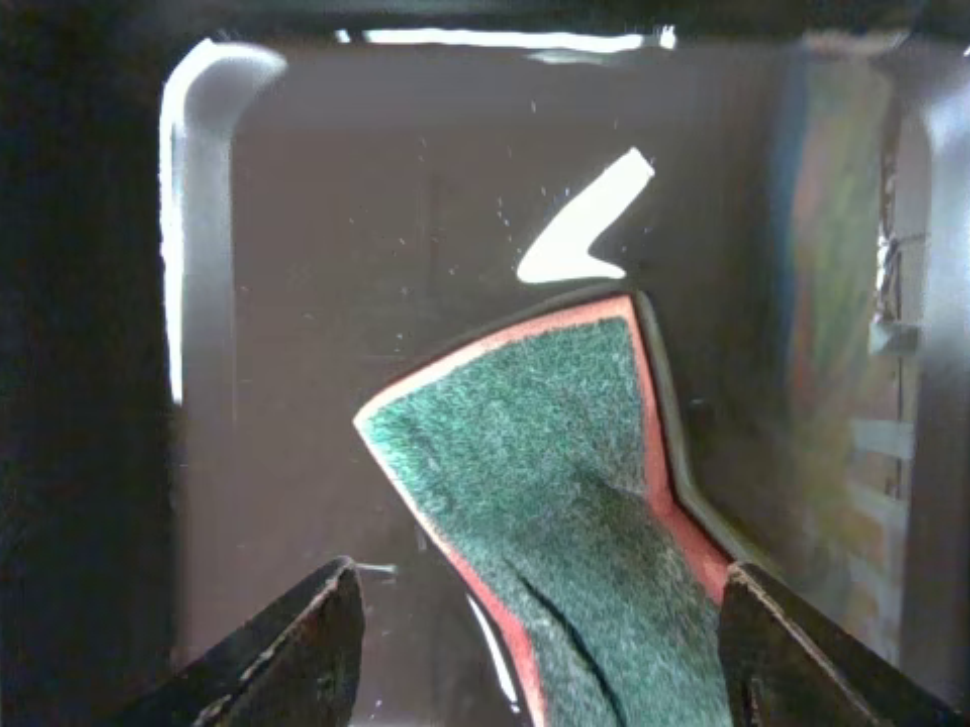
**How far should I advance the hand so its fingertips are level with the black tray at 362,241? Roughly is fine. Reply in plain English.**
The forward distance from the fingertips along the approach axis to the black tray at 362,241 is 6 cm.

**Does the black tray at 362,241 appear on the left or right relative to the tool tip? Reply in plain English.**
For alignment with the black tray at 362,241, the direction of travel is left.

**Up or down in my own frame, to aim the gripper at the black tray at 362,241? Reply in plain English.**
For pointing at the black tray at 362,241, the required vertical shift in the gripper's frame is up.

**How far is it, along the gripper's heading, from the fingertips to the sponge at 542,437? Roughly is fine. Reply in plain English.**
The forward distance from the fingertips along the approach axis to the sponge at 542,437 is 3 cm.

